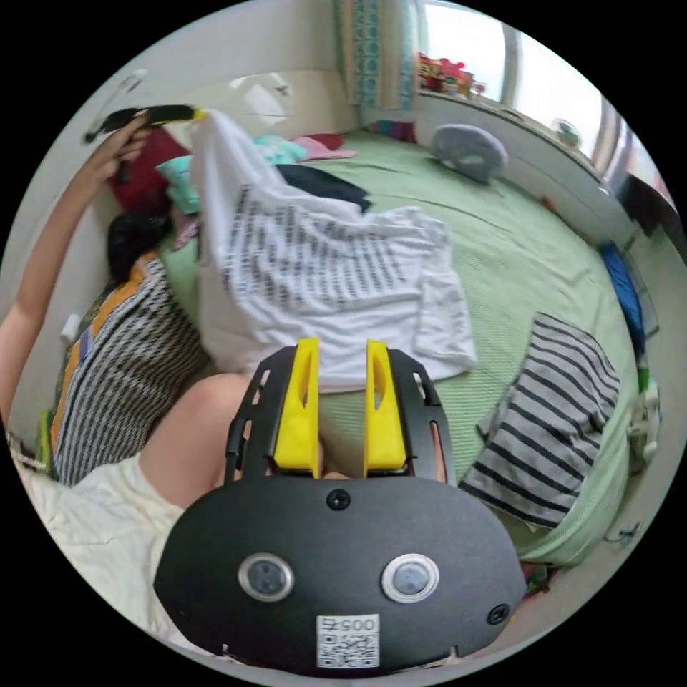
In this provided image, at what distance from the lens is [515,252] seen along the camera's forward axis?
1.408ft

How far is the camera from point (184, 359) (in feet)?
2.285

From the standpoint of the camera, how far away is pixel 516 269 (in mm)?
401

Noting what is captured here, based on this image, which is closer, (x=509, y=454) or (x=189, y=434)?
(x=509, y=454)

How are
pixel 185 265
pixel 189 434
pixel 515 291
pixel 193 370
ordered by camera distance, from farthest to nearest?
1. pixel 193 370
2. pixel 185 265
3. pixel 515 291
4. pixel 189 434

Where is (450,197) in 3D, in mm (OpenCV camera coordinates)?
(397, -561, 569)

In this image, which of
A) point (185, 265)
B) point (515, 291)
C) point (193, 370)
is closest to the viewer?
point (515, 291)

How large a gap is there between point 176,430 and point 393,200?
2.632ft

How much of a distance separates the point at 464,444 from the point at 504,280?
1.321 ft

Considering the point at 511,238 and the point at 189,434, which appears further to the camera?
the point at 511,238

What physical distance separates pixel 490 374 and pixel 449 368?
0.089 meters

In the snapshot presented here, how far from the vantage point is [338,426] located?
0.300 meters

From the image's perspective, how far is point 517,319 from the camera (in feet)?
1.107

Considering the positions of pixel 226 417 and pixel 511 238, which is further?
pixel 511 238

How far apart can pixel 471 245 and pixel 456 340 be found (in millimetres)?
323

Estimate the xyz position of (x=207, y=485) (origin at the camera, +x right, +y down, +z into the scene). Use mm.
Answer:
(-223, 226, 228)

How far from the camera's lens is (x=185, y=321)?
0.621 m

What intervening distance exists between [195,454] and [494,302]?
2.102 ft

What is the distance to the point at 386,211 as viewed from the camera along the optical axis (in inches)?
19.61

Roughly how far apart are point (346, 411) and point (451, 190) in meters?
0.907

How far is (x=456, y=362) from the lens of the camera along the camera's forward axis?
0.300 meters

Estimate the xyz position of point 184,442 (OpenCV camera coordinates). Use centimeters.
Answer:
(-26.4, 15.8, 24.0)

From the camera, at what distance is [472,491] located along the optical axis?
21.7 centimetres
